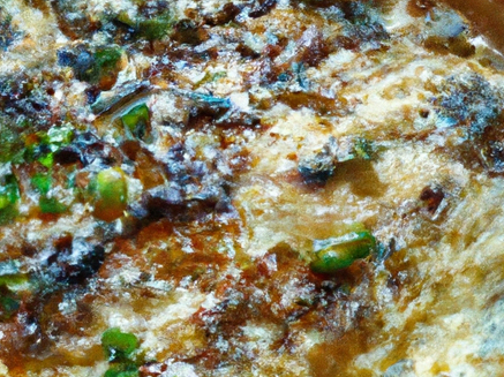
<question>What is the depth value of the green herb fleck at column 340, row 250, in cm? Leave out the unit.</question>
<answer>35.9</answer>
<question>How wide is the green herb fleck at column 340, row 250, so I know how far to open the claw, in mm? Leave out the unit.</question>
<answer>6</answer>
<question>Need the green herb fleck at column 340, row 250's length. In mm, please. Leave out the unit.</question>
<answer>13</answer>
